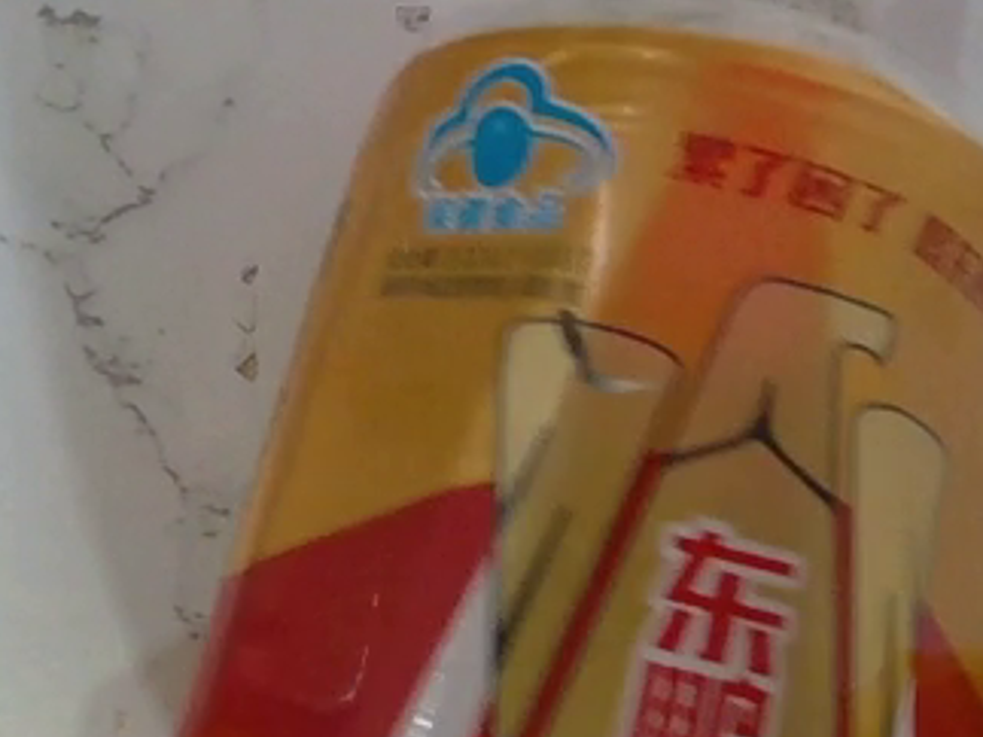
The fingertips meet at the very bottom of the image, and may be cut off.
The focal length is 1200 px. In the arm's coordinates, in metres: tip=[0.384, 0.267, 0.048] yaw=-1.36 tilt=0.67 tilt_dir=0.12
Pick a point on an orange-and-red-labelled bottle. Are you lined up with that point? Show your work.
Orange-and-red-labelled bottle: pixel (668, 589)
Where the gripper would land if lowered vertically: (460, 725)
Error right in the picture ≈ 0.012 m
Error up in the picture ≈ 0.011 m
Picture right, in the arm's axes = (cos(yaw), sin(yaw)) = (cos(-1.36), sin(-1.36)) = (0.209, -0.978)
Picture up, in the arm's axes = (-sin(yaw), cos(yaw)) = (0.978, 0.209)
Move = error right · picture right + error up · picture up = 0.012 · (0.209, -0.978) + 0.011 · (0.978, 0.209) = (0.013, -0.009) m
Goal = tip + move = (0.384, 0.267) + (0.013, -0.009) = (0.397, 0.258) m
Distance to move = √(0.013² + (-0.009)²) = 0.016 m
Lined up (within 0.02 m)? 0.016 < 0.02, so yes
